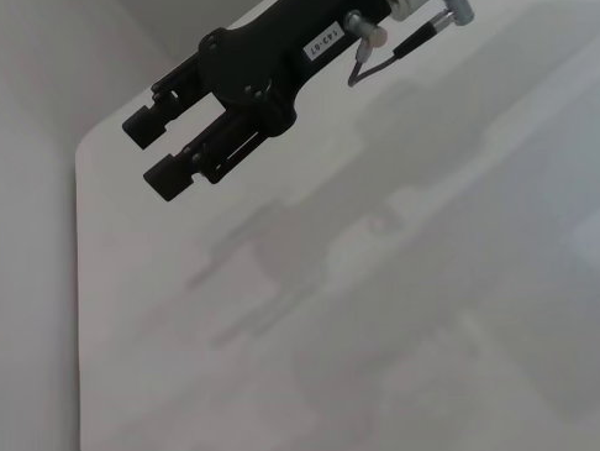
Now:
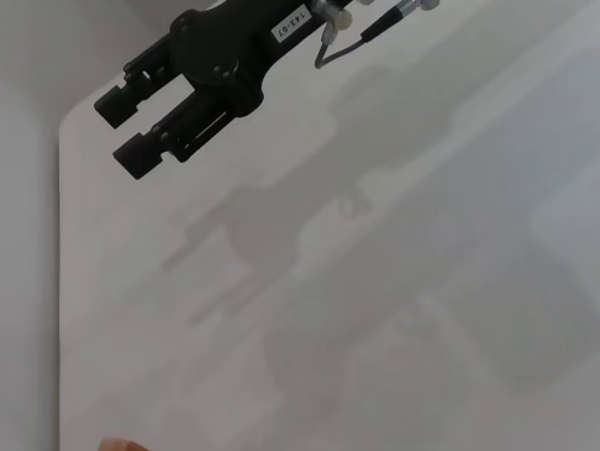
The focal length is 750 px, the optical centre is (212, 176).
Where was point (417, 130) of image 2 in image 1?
[448, 148]
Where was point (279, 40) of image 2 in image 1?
[311, 58]
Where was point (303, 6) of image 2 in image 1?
[335, 24]
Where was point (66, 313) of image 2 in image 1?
[87, 336]
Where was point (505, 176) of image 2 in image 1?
[542, 195]
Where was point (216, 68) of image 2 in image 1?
[248, 88]
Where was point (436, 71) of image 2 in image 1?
[465, 87]
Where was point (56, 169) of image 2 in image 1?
[75, 190]
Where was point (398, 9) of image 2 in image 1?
[431, 24]
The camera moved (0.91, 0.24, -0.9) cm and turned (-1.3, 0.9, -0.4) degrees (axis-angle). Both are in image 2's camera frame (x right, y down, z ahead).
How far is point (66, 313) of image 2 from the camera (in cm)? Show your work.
In image 1: (87, 336)
Lens distortion: small
Corrected for the turn = (87, 336) rotated by (1.3, -0.9, 0.4) degrees = (74, 318)
Disparity in x = 74 - 66 = 8 px, too small to triangulate
Depth by eye ≈ 58.5 cm
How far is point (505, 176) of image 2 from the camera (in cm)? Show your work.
In image 1: (542, 195)
Lens distortion: small
Corrected for the turn = (542, 195) rotated by (1.3, -0.9, 0.4) degrees = (528, 180)
Disparity in x = 528 - 505 = 23 px
Pixels from centre = 528 - 212 = 316 px
Depth = (focal length · move right - pixels from centre · move ahead) / disparity = (750 · 0.91 - 316 · (-0.9)) / 23 = (682.5 - (-284.4)) / 23 = 966.9 / 23 = 42.0 cm
